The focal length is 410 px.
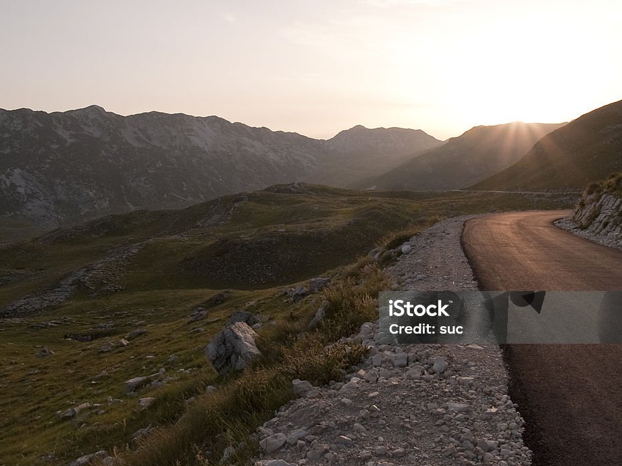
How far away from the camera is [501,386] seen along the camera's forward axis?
291 inches

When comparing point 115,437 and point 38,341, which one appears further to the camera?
point 38,341

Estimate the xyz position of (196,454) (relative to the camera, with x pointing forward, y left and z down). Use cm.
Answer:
(693, 194, 377)

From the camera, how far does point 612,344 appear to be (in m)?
8.97

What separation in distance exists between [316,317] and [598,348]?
7.55m

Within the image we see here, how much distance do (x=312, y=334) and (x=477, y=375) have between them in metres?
5.08

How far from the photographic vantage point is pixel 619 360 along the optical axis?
813 cm

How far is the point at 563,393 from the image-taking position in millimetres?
7099

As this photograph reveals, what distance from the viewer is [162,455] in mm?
7341

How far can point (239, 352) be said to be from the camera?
42.8ft

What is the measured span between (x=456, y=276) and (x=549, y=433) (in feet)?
33.7

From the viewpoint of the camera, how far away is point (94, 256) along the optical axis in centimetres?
7987

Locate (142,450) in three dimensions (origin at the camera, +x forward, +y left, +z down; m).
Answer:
(8.01, 3.30, 4.28)

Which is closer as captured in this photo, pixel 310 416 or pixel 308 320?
pixel 310 416

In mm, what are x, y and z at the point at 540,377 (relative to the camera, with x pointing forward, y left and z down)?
(7669, -4325, 2732)

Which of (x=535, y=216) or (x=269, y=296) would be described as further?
(x=535, y=216)

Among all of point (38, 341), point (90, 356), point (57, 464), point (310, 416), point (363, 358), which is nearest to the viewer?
point (310, 416)

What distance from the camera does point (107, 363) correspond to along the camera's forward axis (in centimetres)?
2655

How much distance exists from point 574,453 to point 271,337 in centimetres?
923

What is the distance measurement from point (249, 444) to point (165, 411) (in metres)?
8.14

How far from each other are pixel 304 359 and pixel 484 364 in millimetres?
3752

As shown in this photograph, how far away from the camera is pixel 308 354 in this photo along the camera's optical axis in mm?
9349

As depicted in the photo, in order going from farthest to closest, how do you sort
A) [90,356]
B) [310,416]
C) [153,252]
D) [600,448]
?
[153,252] > [90,356] > [310,416] > [600,448]
